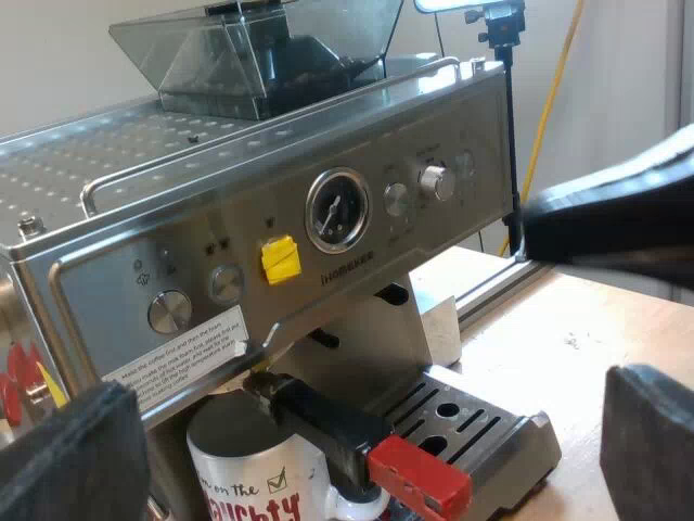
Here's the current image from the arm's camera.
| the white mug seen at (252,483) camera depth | 0.388 m. |
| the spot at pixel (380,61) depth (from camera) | 0.441 m. |
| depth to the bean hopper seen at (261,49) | 0.380 m. |
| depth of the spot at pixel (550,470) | 0.534 m. |
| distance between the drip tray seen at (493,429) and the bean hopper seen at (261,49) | 0.322 m. |
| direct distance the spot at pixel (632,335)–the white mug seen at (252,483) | 0.467 m. |
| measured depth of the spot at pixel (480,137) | 0.417 m. |
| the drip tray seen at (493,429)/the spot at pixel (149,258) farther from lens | The drip tray seen at (493,429). |
